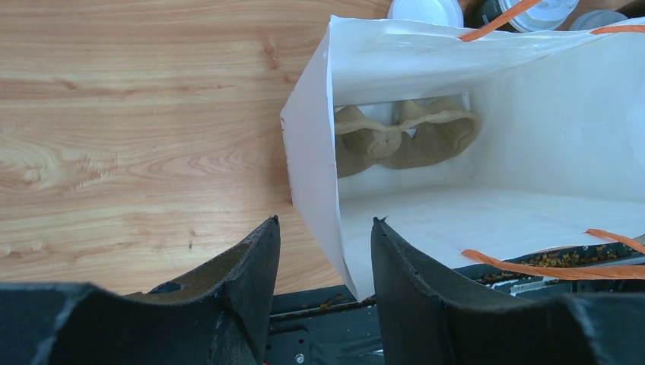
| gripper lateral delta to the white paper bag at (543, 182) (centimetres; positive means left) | -19 |
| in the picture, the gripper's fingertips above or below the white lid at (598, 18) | below |
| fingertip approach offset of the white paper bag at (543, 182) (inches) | 4 |
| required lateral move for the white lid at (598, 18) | right |
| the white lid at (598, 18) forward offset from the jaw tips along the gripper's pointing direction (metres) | 0.29 |
